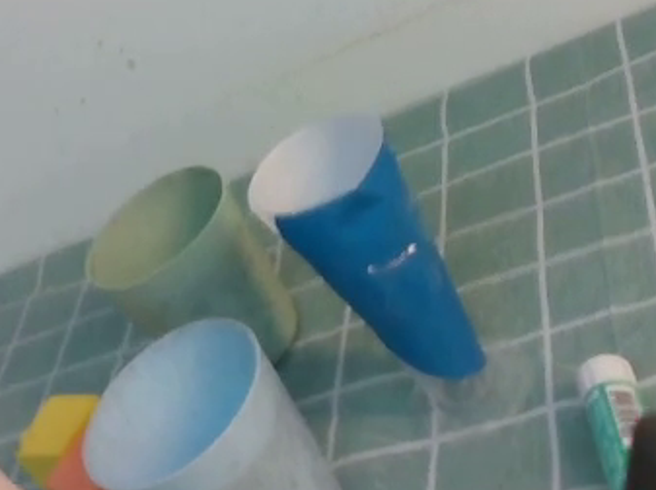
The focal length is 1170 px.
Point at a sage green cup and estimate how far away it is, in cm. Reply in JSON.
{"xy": [187, 255], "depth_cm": 51.5}
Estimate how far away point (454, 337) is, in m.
0.456
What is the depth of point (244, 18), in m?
0.673
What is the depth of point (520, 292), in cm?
51.2
